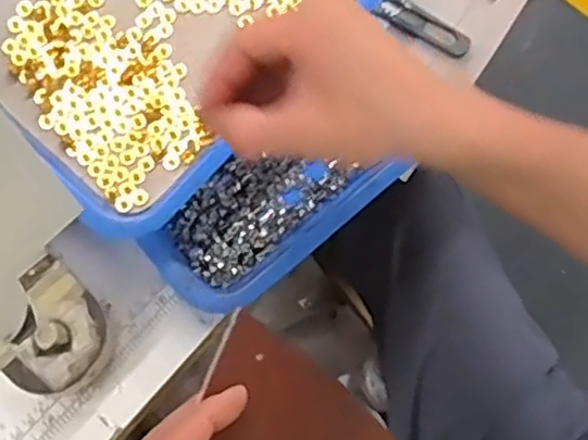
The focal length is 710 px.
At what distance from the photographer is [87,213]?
0.425 metres

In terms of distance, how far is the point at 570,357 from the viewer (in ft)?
2.099

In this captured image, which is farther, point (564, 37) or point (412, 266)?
point (564, 37)

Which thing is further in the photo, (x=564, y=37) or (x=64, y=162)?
(x=564, y=37)

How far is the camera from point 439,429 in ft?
2.061

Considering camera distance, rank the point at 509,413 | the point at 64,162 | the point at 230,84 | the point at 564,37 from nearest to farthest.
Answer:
the point at 230,84
the point at 64,162
the point at 509,413
the point at 564,37

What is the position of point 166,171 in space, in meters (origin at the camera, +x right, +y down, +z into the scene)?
(-0.084, -0.032, 0.460)

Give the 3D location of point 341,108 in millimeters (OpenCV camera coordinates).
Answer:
(22, -53, 333)

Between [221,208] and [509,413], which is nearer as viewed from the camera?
[221,208]

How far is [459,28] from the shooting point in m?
0.528

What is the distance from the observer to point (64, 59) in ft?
1.548

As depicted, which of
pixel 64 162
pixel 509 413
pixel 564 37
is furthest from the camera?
pixel 564 37

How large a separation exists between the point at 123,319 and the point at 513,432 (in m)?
0.349

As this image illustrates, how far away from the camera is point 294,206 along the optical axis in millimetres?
488

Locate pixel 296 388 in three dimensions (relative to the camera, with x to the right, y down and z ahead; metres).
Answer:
(0.001, 0.095, 0.397)

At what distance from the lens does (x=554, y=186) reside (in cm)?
35.7

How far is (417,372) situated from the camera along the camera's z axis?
63.9cm

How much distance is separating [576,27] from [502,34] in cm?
92.3

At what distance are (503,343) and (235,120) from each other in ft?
1.263

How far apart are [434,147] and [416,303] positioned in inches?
12.50

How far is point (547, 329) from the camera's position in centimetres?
65.0

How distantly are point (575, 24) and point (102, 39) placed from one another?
1.117 metres
